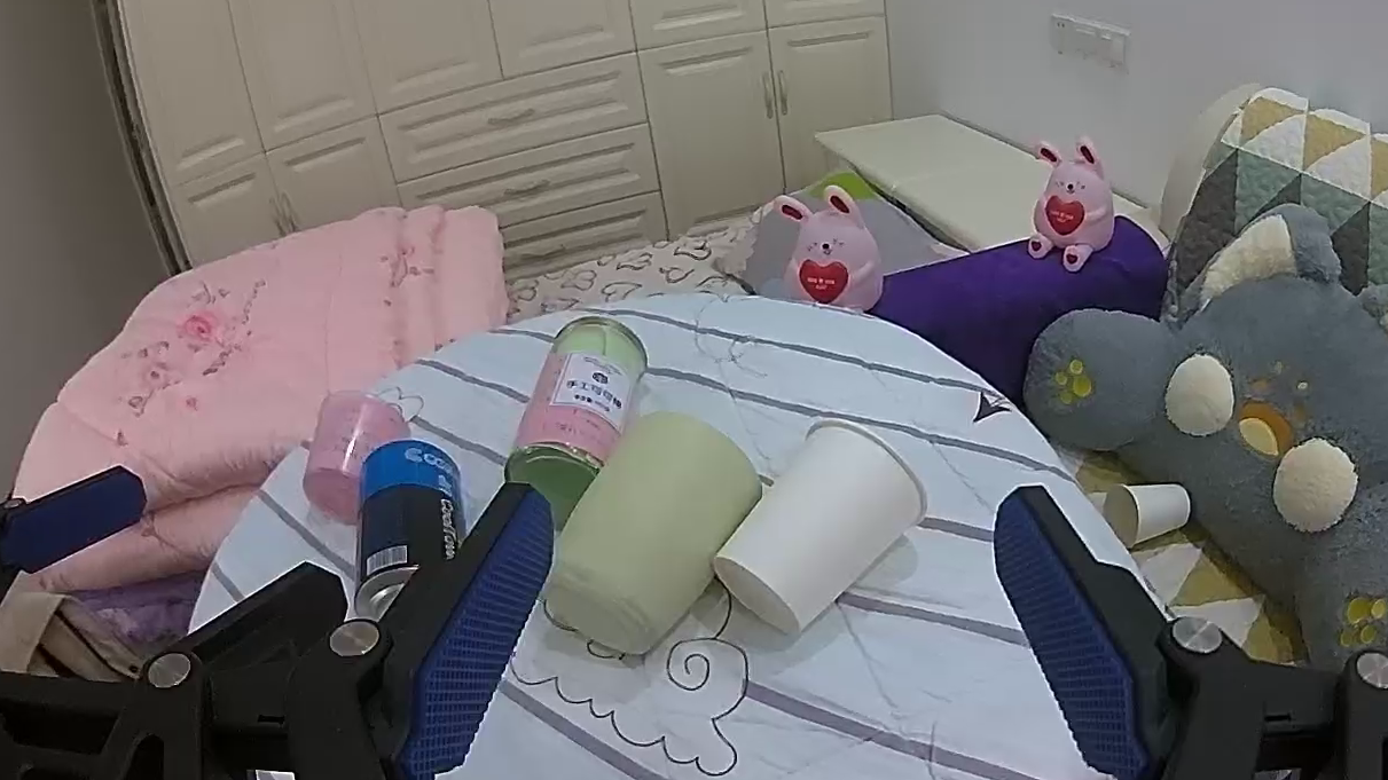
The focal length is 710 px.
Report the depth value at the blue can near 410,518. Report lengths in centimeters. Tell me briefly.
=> The blue can near 410,518 sits 31.6 cm from the camera.
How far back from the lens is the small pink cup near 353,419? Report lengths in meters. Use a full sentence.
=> Along the camera's viewing axis, the small pink cup near 353,419 is 0.399 m out.
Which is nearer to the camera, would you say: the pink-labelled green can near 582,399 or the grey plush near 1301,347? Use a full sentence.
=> Of the pink-labelled green can near 582,399 and the grey plush near 1301,347, the lower depth value goes to the pink-labelled green can.
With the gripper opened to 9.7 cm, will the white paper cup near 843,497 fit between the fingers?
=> Yes.
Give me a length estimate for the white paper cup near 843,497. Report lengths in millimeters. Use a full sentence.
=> Taking its longest dimension, the white paper cup near 843,497 measures about 99 mm.
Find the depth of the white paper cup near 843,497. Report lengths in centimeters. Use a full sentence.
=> The depth of the white paper cup near 843,497 is 31.0 cm.
